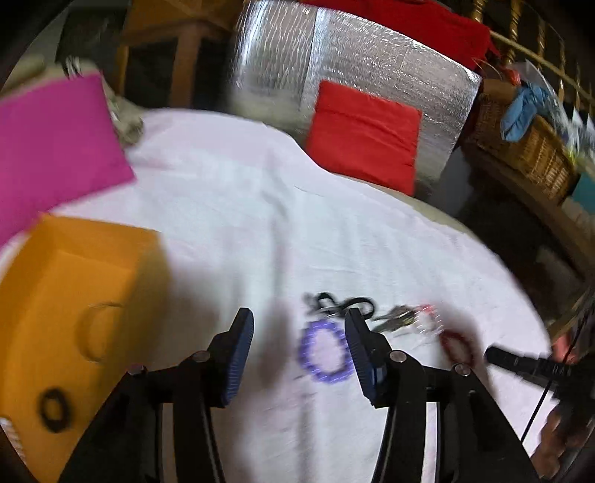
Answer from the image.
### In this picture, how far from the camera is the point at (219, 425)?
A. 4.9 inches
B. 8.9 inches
A

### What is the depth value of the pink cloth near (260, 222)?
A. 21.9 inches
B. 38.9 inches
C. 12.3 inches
C

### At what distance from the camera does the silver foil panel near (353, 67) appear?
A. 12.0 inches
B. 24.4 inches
B

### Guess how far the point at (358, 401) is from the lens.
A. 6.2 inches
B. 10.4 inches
A

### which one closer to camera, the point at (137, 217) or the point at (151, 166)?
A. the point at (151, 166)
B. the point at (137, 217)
B

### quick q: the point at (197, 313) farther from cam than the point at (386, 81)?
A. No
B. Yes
A

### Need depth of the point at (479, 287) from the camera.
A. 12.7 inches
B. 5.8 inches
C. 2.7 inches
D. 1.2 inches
A

